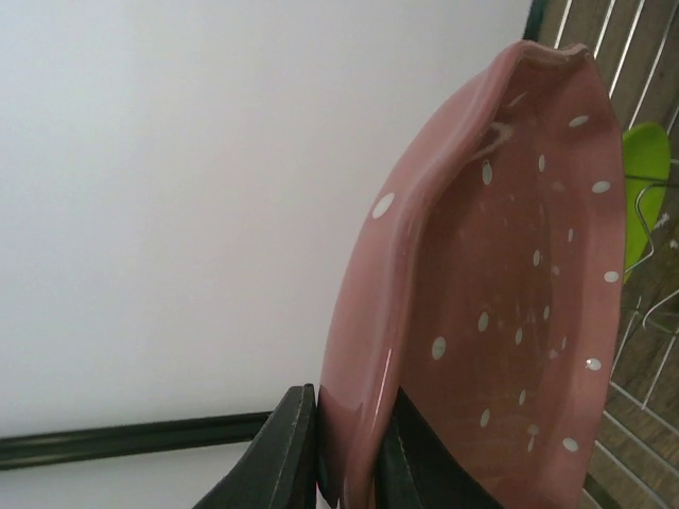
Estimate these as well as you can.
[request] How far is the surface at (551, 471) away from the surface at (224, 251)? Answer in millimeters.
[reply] roughly 385 millimeters
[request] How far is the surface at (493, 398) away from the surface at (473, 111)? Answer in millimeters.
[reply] roughly 112 millimeters
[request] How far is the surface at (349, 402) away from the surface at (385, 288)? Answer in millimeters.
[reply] roughly 21 millimeters
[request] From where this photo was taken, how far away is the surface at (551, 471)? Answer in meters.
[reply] roughly 0.18 meters
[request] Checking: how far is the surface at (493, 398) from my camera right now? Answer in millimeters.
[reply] roughly 155 millimeters
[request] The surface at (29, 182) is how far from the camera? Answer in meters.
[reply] roughly 0.39 meters
